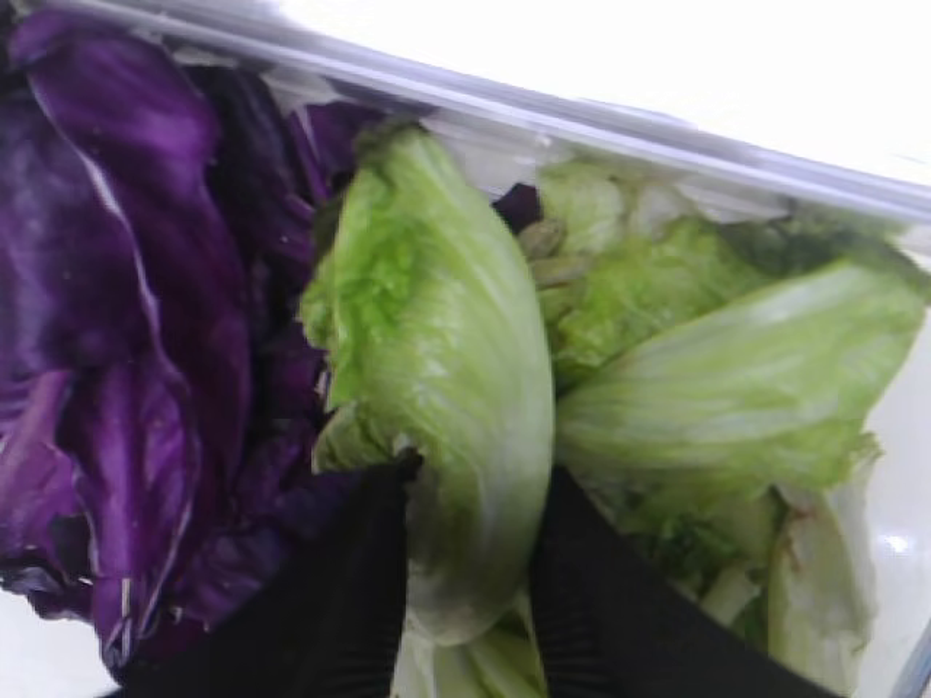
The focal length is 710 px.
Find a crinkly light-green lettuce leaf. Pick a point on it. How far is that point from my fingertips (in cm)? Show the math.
Where the fingertips would meet: pixel (468, 523), depth ≈ 11.9 cm
Crinkly light-green lettuce leaf: pixel (437, 364), depth ≈ 10.3 cm
Forward = object depth − fingertip depth = 10.3 − 11.9 = -1.6 cm
Right of the fingertips ≈ -0.5 cm
Down from the fingertips ≈ -2.8 cm
Straight-line distance = √(forward² + right² + down²) = √((-1.6)² + (-0.5)² + (-2.8)²) = 3.3 cm
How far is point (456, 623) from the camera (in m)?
0.115
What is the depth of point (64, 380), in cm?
12.5
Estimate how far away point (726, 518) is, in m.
0.115
